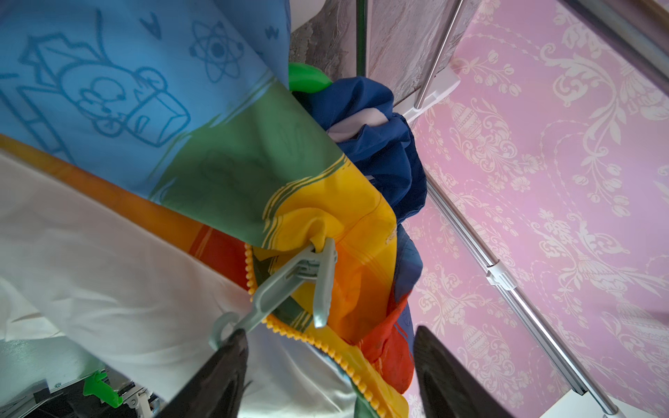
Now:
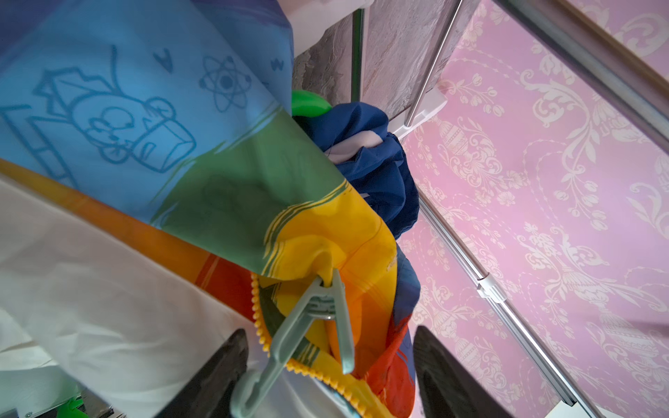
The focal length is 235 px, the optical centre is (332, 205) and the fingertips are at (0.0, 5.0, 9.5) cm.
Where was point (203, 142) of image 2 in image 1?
[198, 115]
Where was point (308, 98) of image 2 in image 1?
[307, 71]
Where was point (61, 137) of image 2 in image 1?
[52, 108]
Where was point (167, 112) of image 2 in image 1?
[158, 83]
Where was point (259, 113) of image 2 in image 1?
[253, 83]
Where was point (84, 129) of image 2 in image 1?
[75, 101]
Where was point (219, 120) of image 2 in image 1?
[212, 92]
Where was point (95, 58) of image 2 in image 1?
[79, 24]
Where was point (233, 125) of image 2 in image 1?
[227, 97]
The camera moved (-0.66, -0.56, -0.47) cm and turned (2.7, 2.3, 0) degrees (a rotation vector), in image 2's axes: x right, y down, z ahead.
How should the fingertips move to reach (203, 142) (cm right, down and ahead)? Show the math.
Match in image 1: (198, 115)
Lens distortion: small
Without the rotation = (198, 115) rotated by (-2.7, -2.3, 0) degrees = (188, 126)
Parallax in y = 126 - 142 = -16 px
Pixels from centre = 126 - 205 = -79 px
Depth = (focal length × move down - pixels from centre × move ahead) / parallax = (235 × (-0.56) - (-79) × (-0.47)) / (-16) = (-131.6 - 37.13) / (-16) = -168.73 / (-16) = 10.5 cm
Right of the camera = (x - centre x) × depth / focal length = (203 - 332) × 10.5 / 235 = -5.8 cm
Down from the camera = (y - centre y) × depth / focal length = (142 - 205) × 10.5 / 235 = -2.8 cm
Offset = (right, down, depth) - fingertips = (-5.8, -2.8, 10.5) - (0.0, 5.0, 9.5) = (-5.8, -7.8, 1.0) cm
Would closing now pinch that exact spot? no
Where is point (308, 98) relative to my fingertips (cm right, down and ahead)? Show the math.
Match in image 1: (307, 71)
Lens distortion: small, but non-square pixels can throw off triangulation
Estimated depth ≈ 16.0 cm
Right of the camera ≈ -1.6 cm
Down from the camera ≈ -6.9 cm
Offset = (right, down, depth) - fingertips = (-1.6, -6.9, 16.0) - (0.0, 5.0, 9.5) = (-1.6, -11.9, 6.5) cm
Would closing now pinch that exact spot? no
